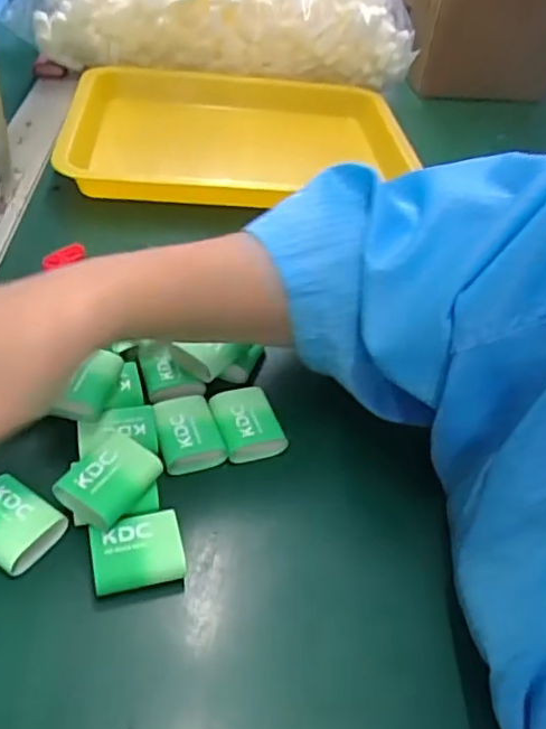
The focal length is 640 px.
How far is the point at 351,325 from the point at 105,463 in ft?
0.470

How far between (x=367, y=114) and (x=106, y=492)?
60.1cm

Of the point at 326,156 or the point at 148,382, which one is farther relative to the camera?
the point at 326,156

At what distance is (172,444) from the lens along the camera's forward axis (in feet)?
1.138

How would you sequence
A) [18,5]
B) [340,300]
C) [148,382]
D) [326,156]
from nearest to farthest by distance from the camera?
[340,300], [148,382], [18,5], [326,156]

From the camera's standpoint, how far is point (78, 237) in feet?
1.800

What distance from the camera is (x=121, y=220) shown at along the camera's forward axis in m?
0.563

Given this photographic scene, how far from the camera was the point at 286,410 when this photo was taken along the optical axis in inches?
15.83

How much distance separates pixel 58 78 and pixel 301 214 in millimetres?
543

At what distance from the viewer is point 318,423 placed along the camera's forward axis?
39.2 cm

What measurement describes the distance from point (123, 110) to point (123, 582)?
591 mm

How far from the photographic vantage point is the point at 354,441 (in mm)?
383

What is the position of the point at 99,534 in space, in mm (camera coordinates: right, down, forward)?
(-82, 80, 299)

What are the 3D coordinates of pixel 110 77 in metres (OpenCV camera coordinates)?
(-0.180, -0.317, 0.690)

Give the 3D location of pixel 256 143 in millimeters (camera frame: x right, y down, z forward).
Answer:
(-20, -272, 776)

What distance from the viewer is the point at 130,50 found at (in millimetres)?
701

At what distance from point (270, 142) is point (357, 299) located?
509mm

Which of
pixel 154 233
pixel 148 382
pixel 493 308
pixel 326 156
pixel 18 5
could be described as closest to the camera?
pixel 493 308

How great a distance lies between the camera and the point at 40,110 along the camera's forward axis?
0.664m

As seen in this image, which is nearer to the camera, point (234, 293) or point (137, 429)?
point (234, 293)

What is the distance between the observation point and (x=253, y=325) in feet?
1.062

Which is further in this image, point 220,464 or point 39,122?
point 39,122

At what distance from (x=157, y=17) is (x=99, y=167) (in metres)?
0.189
